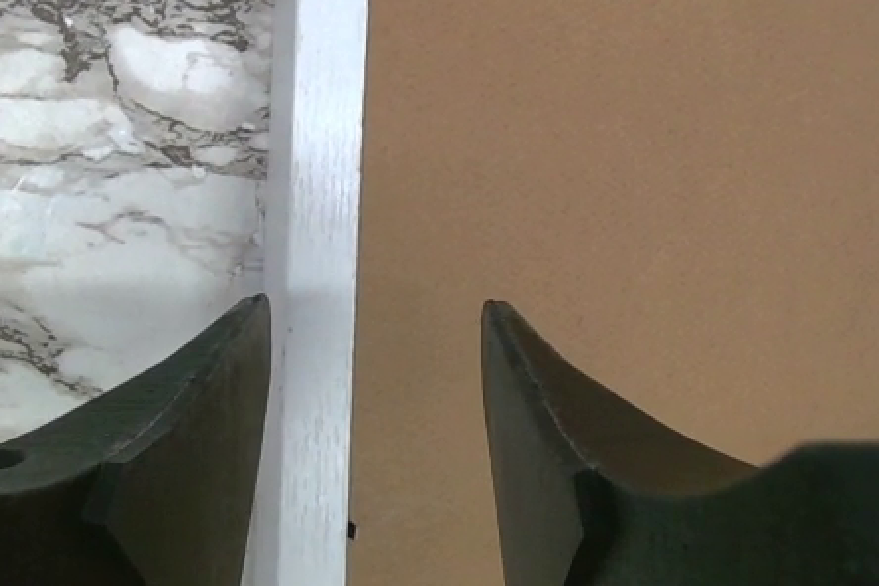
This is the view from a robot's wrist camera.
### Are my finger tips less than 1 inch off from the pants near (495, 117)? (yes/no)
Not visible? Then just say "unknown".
unknown

